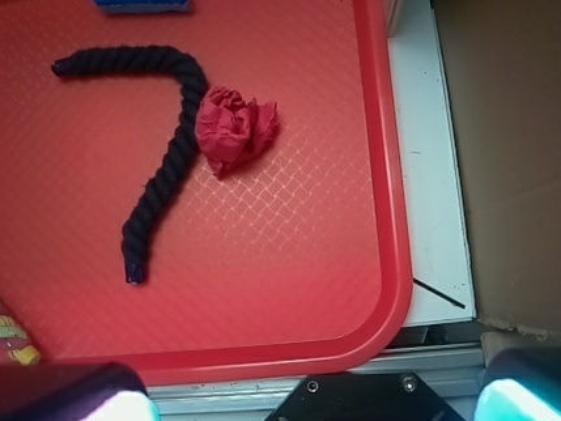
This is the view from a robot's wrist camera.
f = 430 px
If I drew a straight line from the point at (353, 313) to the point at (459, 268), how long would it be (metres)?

0.07 meters

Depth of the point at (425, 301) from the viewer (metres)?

0.27 meters

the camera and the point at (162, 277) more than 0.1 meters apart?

yes

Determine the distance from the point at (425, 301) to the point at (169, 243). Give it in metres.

0.17 meters

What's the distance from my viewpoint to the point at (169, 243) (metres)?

0.29 meters

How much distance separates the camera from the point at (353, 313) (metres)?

0.27 meters

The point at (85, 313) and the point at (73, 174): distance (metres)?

0.09 meters

